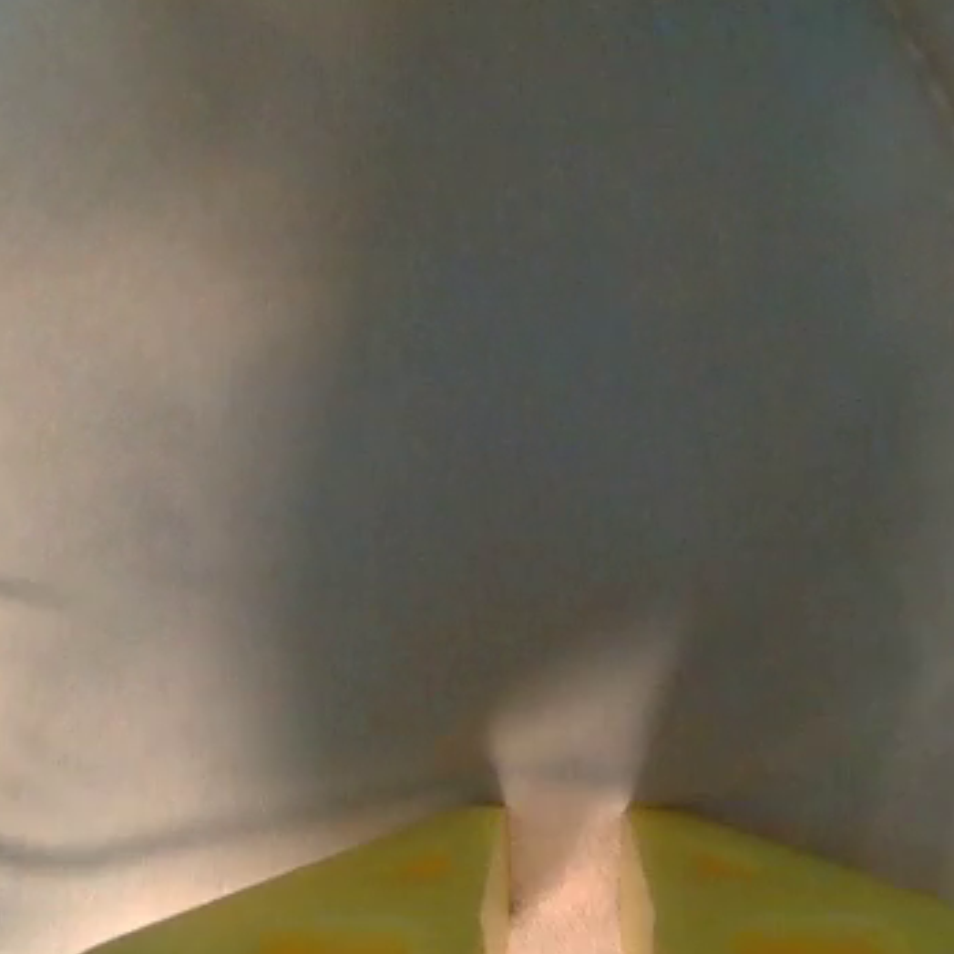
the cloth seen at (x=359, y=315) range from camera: 7 cm
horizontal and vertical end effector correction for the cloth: 1 cm to the left, 5 cm up
